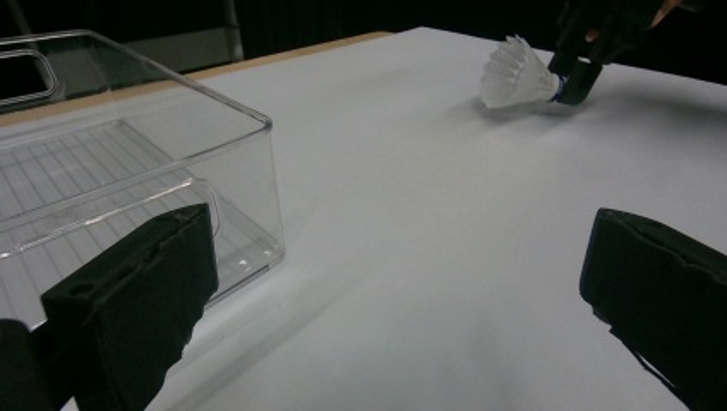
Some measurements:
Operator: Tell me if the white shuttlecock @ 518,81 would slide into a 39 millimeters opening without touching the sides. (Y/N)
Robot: N
